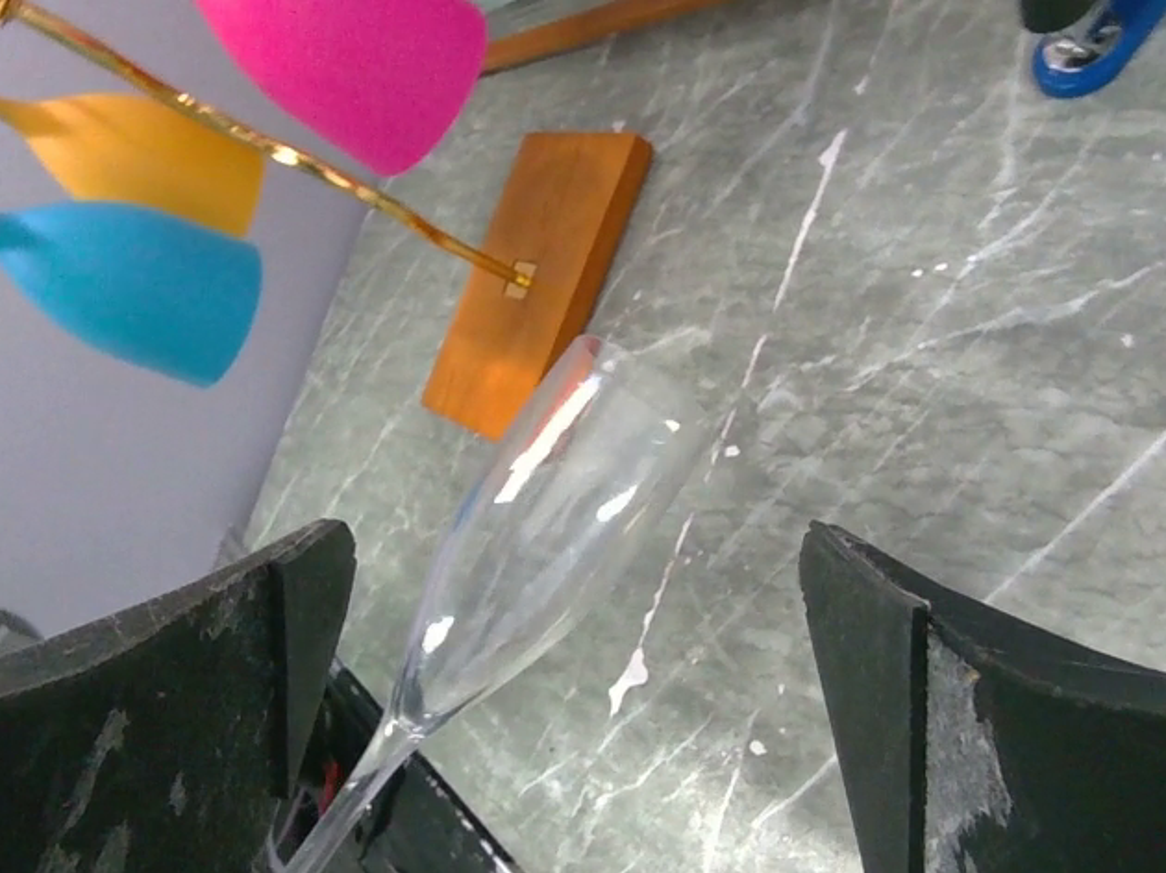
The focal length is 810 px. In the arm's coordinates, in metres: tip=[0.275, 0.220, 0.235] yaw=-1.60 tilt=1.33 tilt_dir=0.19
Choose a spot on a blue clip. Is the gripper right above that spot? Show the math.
Blue clip: pixel (1068, 82)
Where the gripper would land: (985, 651)
Offset right in the picture ≈ 0.076 m
Offset up in the picture ≈ 0.222 m
Picture right, in the arm's axes = (cos(yaw), sin(yaw)) = (cos(-1.60), sin(-1.60)) = (-0.029, -1.000)
Picture up, in the arm's axes = (-sin(yaw), cos(yaw)) = (1.000, -0.029)
Move = offset right * picture right + offset up * picture up = 0.076 * (-0.029, -1.000) + 0.222 * (1.000, -0.029) = (0.220, -0.082) m
Goal = tip + move = (0.275, 0.220) + (0.220, -0.082) = (0.495, 0.138) m
Distance to move = sqrt(0.220^2 + (-0.082)^2) = 0.235 m
Lined up (within 0.02 m)? 0.235 >= 0.02, so no
